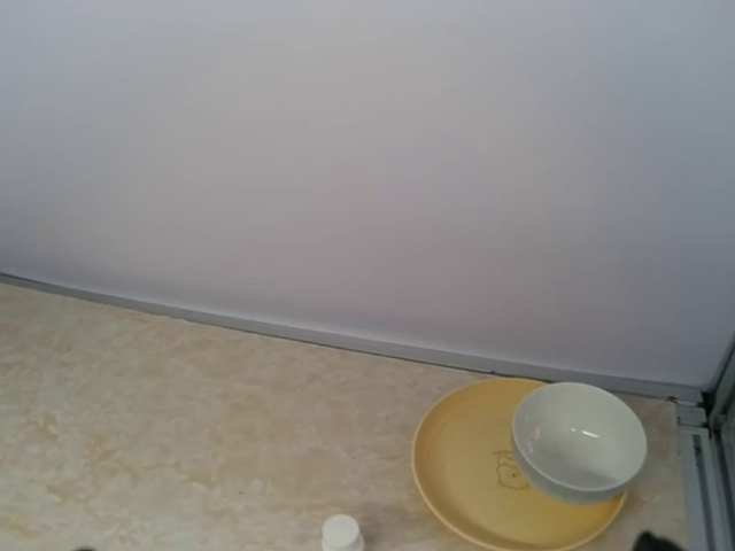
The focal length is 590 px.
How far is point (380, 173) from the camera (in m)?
0.578
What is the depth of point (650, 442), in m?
0.546
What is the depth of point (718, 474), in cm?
52.4
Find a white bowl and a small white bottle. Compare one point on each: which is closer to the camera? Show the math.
White bowl: at (578, 439), depth ≈ 50.6 cm
Small white bottle: at (340, 533), depth ≈ 42.6 cm
Compare the depths: 42.6 < 50.6
Closer: small white bottle
